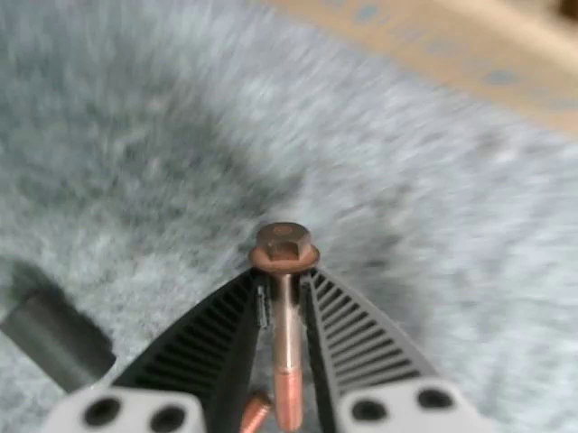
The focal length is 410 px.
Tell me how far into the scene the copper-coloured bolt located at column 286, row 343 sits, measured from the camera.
Its depth is about 4.9 inches.
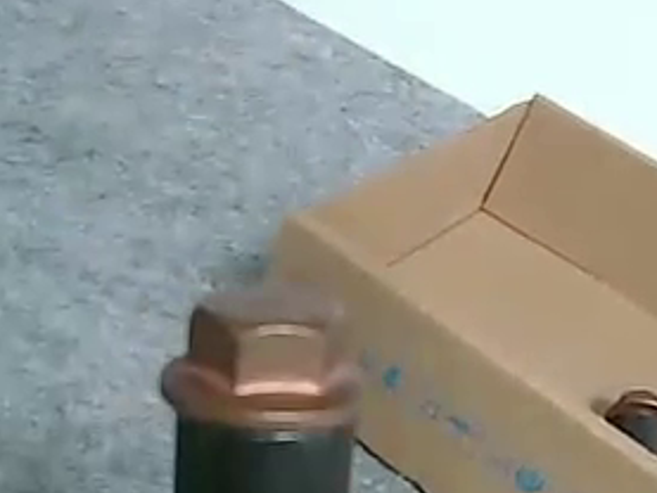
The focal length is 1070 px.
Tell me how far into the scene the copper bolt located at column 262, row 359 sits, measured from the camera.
Its depth is about 4.1 inches.
